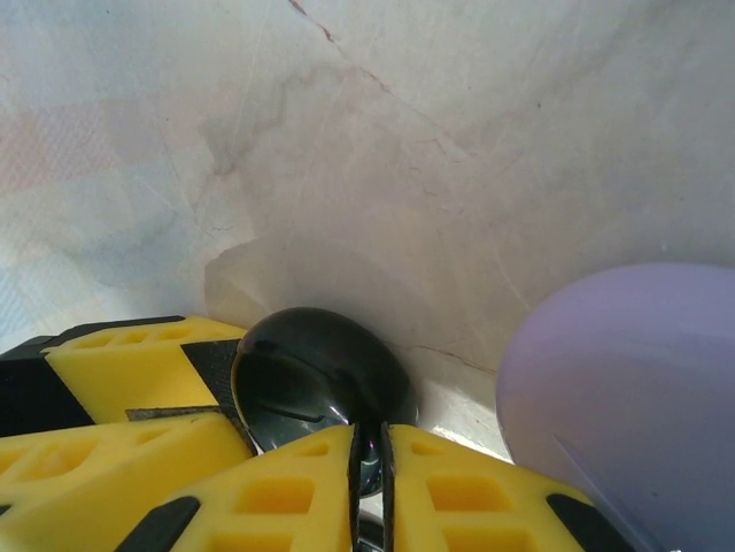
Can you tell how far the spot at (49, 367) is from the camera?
125 mm
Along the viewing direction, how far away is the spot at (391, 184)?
86 mm
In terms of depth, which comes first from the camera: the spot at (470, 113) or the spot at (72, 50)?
The spot at (470, 113)
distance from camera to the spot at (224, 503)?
61 mm
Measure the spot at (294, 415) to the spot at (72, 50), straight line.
124 mm
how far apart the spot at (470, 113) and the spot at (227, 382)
97 mm
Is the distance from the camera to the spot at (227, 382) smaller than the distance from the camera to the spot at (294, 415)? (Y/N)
N
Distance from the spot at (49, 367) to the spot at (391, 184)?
110 mm
